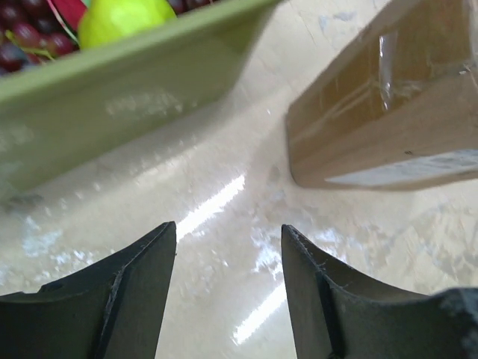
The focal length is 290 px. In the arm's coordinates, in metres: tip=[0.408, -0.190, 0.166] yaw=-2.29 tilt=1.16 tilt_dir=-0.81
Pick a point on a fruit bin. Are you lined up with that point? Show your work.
Fruit bin: at (69, 110)
Spot straight below the gripper: (203, 251)
Error right in the image: about -0.092 m
Error up in the image: about 0.071 m
Image right, in the arm's axes = (cos(yaw), sin(yaw)) = (cos(-2.29), sin(-2.29)) = (-0.659, -0.752)
Image up, in the arm's axes = (-sin(yaw), cos(yaw)) = (0.752, -0.659)
Move = error right * image right + error up * image up = -0.092 * (-0.659, -0.752) + 0.071 * (0.752, -0.659) = (0.114, 0.022) m
Goal = tip + move = (0.408, -0.190) + (0.114, 0.022) = (0.522, -0.168) m
Distance to move = sqrt(0.114^2 + 0.022^2) = 0.116 m
Lined up (within 0.02 m)? 0.116 >= 0.02, so no
